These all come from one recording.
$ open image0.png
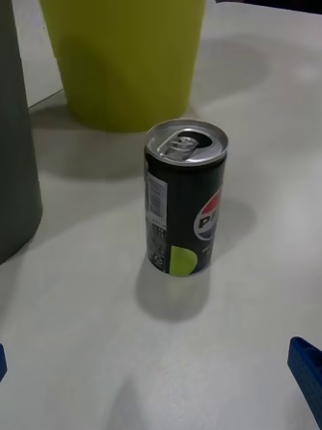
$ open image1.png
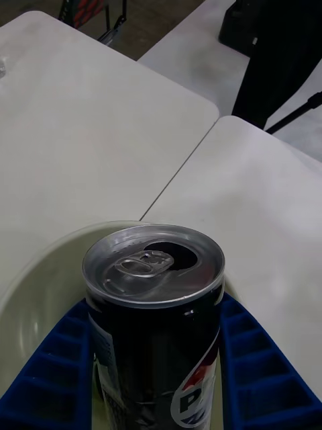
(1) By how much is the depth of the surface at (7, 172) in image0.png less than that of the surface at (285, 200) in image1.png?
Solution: 266 mm
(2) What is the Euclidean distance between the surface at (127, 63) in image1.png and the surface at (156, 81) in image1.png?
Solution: 90 mm
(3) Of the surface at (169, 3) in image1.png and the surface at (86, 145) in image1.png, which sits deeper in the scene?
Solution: the surface at (169, 3) in image1.png
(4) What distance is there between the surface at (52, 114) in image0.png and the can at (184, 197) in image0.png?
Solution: 317 mm
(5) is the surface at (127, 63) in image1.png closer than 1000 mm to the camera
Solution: yep
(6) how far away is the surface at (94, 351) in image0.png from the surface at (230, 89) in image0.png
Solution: 420 mm
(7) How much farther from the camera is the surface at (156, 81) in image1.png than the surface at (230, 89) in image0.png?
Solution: 101 mm
